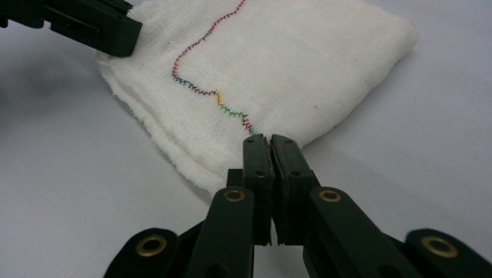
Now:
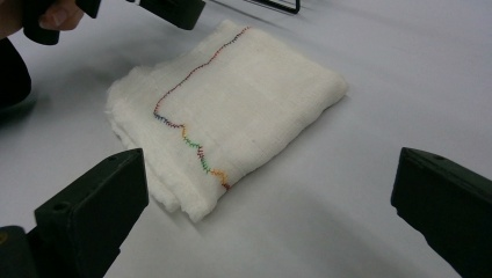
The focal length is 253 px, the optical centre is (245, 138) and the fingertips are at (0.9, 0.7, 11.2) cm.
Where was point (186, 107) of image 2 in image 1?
[217, 68]
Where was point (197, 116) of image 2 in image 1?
[235, 80]
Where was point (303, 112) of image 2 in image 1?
[371, 72]
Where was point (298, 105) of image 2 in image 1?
[365, 64]
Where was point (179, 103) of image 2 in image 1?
[206, 63]
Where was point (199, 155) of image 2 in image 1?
[244, 126]
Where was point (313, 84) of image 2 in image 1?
[380, 35]
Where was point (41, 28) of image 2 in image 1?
out of view
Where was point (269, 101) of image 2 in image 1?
[327, 59]
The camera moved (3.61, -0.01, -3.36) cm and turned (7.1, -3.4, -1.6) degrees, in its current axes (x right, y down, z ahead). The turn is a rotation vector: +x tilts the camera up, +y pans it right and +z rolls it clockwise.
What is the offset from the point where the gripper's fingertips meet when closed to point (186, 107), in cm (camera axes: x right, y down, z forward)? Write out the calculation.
Match in image 1: (217, 68)
Lens distortion: small
Corrected for the turn = (217, 68) rotated by (-7.1, 3.4, 1.6) degrees = (234, 101)
Parallax in x = 234 - 186 = 48 px
Pixels from centre = 234 - 245 = -11 px
Depth = (focal length × move right - pixels from centre × move ahead) / parallax = (253 × 3.61 - (-11) × (-3.36)) / 48 = (913.33 - 36.96) / 48 = 876.37 / 48 = 18.3 cm
Right of the camera = (x - centre x) × depth / focal length = (186 - 245) × 18.3 / 253 = -4.3 cm
Down from the camera = (y - centre y) × depth / focal length = (107 - 138) × 18.3 / 253 = -2.2 cm
From the fingertips = (right, down, depth) - fingertips = (-4.3, -2.2, 18.3) - (0.9, 0.7, 11.2) = (-5.2, -2.9, 7.1) cm
If I closed now, would that point be between the fingertips? no
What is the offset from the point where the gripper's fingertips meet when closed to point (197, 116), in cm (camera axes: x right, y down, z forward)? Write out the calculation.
Match in image 1: (235, 80)
Lens distortion: small
Corrected for the turn = (235, 80) rotated by (-7.1, 3.4, 1.6) degrees = (251, 112)
Parallax in x = 251 - 197 = 54 px
Pixels from centre = 251 - 245 = 6 px
Depth = (focal length × move right - pixels from centre × move ahead) / parallax = (253 × 3.61 - 6 × (-3.36)) / 54 = (913.33 - (-20.16)) / 54 = 933.49 / 54 = 17.3 cm
Right of the camera = (x - centre x) × depth / focal length = (197 - 245) × 17.3 / 253 = -3.3 cm
Down from the camera = (y - centre y) × depth / focal length = (116 - 138) × 17.3 / 253 = -1.5 cm
From the fingertips = (right, down, depth) - fingertips = (-3.3, -1.5, 17.3) - (0.9, 0.7, 11.2) = (-4.2, -2.2, 6.1) cm
If I closed now, would that point be between the fingertips? no
